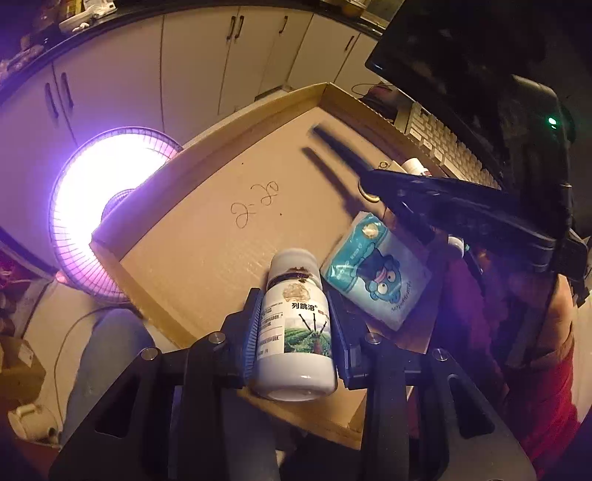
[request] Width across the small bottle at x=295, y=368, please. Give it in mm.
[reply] I'd estimate 30 millimeters.
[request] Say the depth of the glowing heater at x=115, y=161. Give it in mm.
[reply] That's 385 millimeters.
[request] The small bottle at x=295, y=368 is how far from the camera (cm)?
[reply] It's roughly 7.7 centimeters from the lens.
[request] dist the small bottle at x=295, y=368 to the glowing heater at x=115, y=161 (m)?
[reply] 0.565 meters or so.
